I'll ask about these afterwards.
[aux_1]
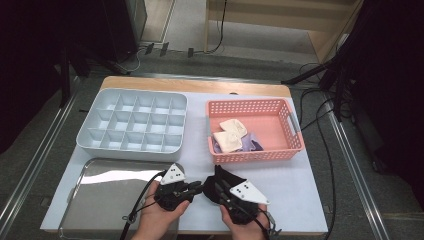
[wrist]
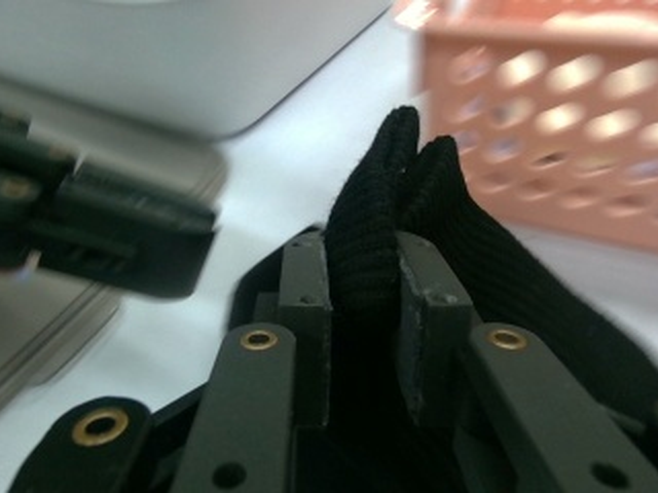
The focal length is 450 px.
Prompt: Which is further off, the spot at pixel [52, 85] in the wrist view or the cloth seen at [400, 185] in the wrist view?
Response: spot at pixel [52, 85] in the wrist view

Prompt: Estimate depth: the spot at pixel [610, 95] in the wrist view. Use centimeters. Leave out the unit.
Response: 13.2

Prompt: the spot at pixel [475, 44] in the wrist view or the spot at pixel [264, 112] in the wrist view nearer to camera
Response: spot at pixel [475, 44] in the wrist view

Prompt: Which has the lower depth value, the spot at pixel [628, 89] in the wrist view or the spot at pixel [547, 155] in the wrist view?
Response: spot at pixel [628, 89] in the wrist view

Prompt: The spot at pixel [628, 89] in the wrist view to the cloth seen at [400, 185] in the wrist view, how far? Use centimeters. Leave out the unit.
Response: 8.2

